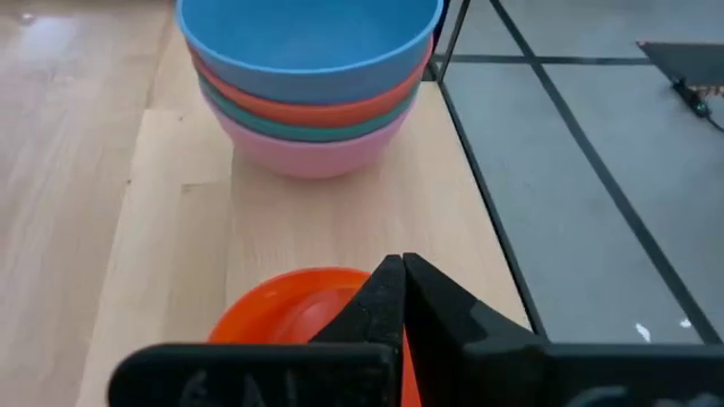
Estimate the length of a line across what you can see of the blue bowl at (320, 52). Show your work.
Real size ≈ 11.3 cm
Opposite edges: (198, 52), (424, 52)
Apparent size = 424 - 198 = 226 px
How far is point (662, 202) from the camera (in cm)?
150.6
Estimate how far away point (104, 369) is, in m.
0.238
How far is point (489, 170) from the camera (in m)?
1.525
